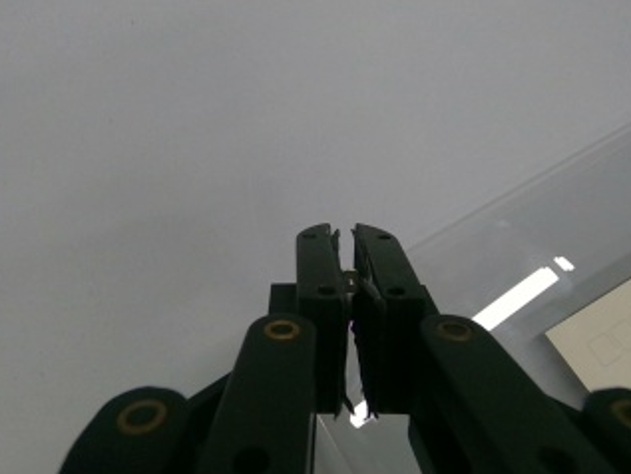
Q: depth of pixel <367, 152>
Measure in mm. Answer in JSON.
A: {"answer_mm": 175}
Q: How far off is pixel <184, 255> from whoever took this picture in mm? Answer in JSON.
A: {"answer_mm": 151}
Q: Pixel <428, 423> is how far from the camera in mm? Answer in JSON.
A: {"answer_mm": 74}
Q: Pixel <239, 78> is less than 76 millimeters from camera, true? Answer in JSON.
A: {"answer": false}
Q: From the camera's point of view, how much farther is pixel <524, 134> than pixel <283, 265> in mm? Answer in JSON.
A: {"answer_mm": 33}
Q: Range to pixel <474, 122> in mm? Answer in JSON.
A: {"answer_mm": 187}
